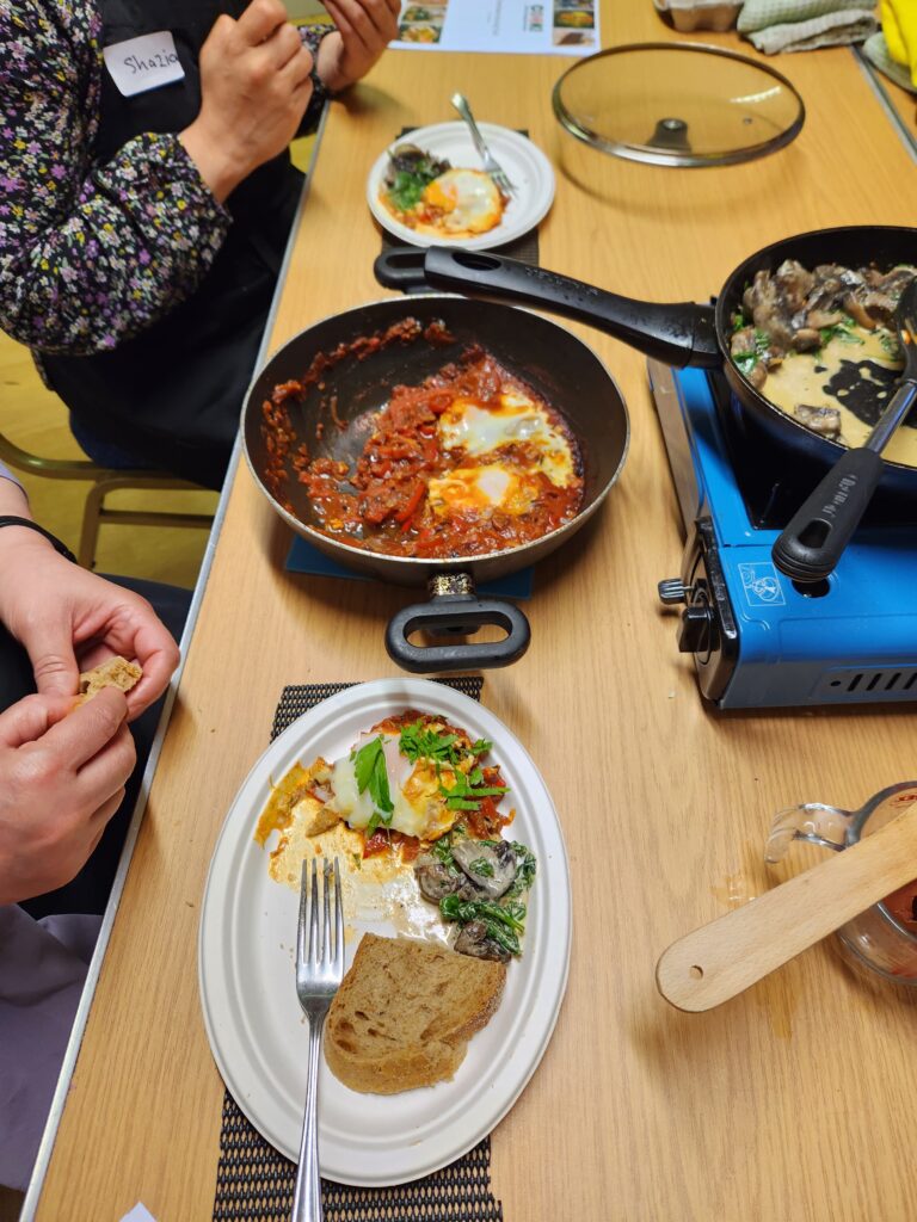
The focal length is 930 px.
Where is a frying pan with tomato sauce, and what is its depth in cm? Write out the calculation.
Pixel: (352, 427)
Edges: (352, 310), (528, 637)
Apparent span = sqrt((528 - 352)^2 + (637 - 310)^2) = 371 px
True span ≈ 28.8 cm
Depth = focal length * true span / apparent span = 930 * 28.8 / 371 = 72.2 cm
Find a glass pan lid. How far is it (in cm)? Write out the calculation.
Pixel: (677, 104)
Edges: (553, 97), (805, 113)
Apparent span = sqrt((805 - 553)^2 + (113 - 97)^2) = 253 px
True span ≈ 27.6 cm
Depth = focal length * true span / apparent span = 930 * 27.6 / 253 = 101.5 cm
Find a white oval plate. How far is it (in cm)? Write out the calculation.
Pixel: (268, 964)
Edges: (356, 1184), (397, 678)
Apparent span = sqrt((397 - 356)^2 + (1184 - 678)^2) = 508 px
True span ≈ 27.5 cm
Depth = focal length * true span / apparent span = 930 * 27.5 / 508 = 50.3 cm
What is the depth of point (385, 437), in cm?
73.9
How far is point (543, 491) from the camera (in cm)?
69.7
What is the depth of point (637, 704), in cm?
61.8
